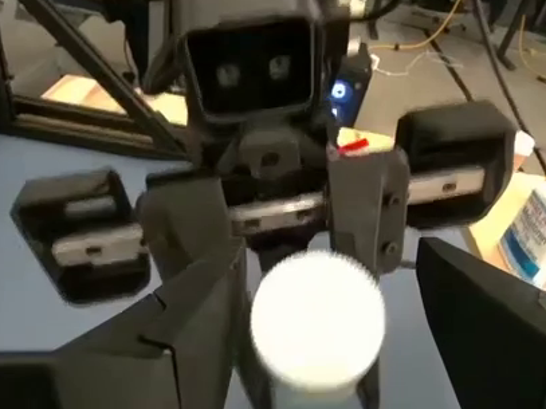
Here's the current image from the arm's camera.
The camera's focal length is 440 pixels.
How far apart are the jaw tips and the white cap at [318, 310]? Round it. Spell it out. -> three centimetres
